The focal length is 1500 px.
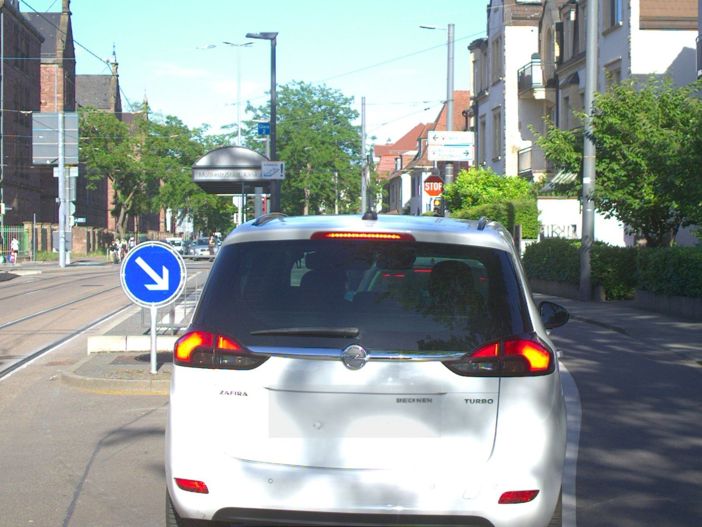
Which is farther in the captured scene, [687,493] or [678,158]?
[678,158]

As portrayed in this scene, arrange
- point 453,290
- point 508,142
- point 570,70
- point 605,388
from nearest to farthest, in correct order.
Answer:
point 453,290, point 605,388, point 570,70, point 508,142

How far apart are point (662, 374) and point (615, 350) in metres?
3.50

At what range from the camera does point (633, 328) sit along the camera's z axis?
25381 millimetres

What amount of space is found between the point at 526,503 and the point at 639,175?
96.8 ft

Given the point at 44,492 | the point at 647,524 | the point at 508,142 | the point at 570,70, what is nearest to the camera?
the point at 647,524

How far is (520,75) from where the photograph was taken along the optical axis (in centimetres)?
6685

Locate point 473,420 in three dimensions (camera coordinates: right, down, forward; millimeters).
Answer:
(506, 644, 6233)

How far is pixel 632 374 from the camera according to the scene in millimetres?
17476

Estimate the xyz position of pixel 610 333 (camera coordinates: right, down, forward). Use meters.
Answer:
(4.32, 1.15, 25.09)

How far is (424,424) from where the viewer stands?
6.31 meters

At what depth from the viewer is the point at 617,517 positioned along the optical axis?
855 centimetres

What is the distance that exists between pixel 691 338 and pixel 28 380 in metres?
11.6

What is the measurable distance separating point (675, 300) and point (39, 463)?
68.2 feet

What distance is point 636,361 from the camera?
19.4 m

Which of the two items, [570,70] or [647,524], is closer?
[647,524]

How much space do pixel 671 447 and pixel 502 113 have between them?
60.7 metres

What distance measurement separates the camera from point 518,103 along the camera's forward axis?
6751 centimetres

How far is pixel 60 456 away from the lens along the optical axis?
1051cm

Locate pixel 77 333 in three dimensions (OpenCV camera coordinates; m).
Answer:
(-4.30, 1.08, 23.57)

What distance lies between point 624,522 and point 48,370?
9860mm

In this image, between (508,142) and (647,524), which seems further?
(508,142)

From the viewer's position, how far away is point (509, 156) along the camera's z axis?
69073 millimetres
